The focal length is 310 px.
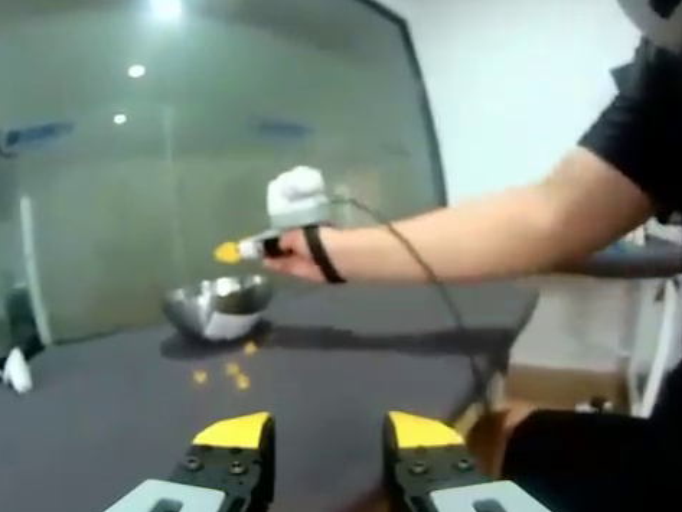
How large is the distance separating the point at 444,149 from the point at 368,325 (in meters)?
1.43

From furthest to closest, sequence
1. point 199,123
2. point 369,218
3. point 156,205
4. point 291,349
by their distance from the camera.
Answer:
1. point 369,218
2. point 199,123
3. point 156,205
4. point 291,349

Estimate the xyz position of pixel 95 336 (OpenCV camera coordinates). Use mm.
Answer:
(-589, 187, 540)

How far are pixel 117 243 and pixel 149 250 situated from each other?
9.1cm

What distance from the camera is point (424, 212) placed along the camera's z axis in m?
1.53

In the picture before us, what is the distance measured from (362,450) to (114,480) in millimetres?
195

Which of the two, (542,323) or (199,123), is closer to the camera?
(199,123)

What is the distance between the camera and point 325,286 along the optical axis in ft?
2.83

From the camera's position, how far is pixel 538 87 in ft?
3.67

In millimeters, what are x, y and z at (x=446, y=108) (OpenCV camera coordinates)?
(600, -837, 1520)

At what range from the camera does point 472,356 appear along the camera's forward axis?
306 millimetres

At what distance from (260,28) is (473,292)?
1135 millimetres

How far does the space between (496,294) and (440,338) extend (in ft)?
0.80

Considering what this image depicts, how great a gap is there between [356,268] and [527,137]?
1.41 m

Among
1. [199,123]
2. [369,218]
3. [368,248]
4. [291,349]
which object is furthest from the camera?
[369,218]

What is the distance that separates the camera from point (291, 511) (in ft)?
0.43

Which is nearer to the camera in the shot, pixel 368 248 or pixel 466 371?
pixel 466 371

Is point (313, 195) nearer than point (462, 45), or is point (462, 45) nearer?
point (313, 195)

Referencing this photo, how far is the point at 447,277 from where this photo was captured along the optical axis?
12.52 inches

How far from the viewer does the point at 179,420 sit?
0.756 ft

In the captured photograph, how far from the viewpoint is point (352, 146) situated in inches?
47.02

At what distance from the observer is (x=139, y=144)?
0.64 m

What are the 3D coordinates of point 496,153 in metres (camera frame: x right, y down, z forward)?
(0.811, -0.538, 1.381)
